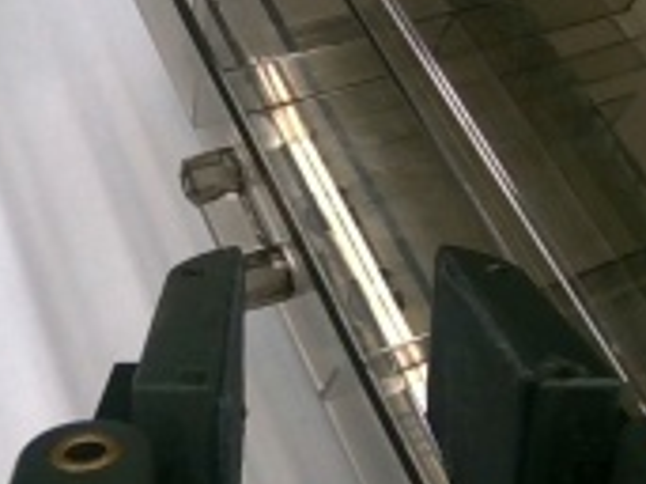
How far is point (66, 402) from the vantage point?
0.747ft

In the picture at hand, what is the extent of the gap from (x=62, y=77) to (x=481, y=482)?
0.240m

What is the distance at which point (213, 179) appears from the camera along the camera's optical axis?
16.7cm

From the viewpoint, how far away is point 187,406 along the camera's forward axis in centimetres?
7.2

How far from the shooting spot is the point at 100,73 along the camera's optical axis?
0.938 ft

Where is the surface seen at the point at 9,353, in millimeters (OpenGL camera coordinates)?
(-91, -32, -232)

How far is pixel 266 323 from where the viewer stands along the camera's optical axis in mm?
249

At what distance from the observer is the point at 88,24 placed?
29.6 cm

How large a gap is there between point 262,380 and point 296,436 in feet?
0.063

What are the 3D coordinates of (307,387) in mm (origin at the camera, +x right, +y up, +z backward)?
(-5, -43, -242)

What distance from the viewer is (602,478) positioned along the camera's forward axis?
0.075 m

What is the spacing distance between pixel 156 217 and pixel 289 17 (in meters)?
0.083

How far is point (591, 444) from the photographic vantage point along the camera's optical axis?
0.244 feet

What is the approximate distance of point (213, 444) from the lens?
0.072m

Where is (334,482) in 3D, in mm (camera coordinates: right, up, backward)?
(3, -67, -230)
